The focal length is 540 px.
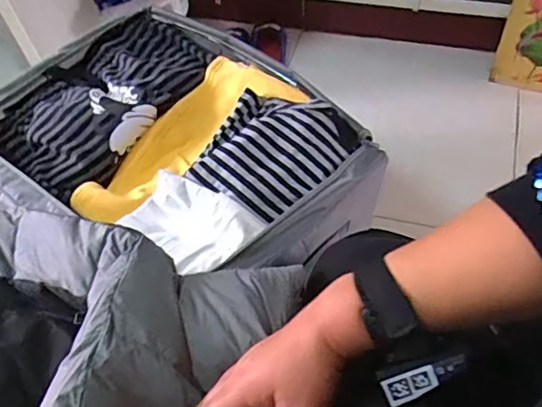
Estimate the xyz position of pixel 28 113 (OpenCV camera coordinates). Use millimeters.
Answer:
(-403, -149, 906)

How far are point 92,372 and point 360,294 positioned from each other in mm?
221

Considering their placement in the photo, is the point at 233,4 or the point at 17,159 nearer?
the point at 17,159

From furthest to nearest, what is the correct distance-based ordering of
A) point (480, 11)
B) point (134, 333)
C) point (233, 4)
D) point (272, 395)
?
1. point (233, 4)
2. point (480, 11)
3. point (134, 333)
4. point (272, 395)

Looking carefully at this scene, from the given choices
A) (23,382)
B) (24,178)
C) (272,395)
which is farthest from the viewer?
(24,178)

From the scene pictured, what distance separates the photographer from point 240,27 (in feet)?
5.13

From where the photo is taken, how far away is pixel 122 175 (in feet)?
2.82

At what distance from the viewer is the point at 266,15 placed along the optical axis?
152.3cm

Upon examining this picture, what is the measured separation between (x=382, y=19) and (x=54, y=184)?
0.98 m

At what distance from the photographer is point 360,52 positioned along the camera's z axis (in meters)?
1.47

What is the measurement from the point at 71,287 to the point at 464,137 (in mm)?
1141

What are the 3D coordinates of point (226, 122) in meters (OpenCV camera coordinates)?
(-0.069, -0.126, 0.842)

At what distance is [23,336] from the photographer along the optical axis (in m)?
0.58

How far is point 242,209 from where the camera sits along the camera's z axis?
735 mm

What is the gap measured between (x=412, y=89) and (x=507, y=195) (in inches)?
45.35

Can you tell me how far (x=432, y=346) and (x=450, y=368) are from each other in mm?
19

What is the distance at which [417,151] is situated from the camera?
142.8cm

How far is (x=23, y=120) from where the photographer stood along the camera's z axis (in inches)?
35.70

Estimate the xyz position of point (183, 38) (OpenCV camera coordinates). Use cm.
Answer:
(-16.1, -30.4, 99.9)

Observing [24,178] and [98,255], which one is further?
[24,178]

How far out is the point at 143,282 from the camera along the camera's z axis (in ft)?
1.64

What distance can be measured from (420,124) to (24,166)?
0.97 metres

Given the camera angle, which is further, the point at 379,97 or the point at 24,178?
the point at 379,97
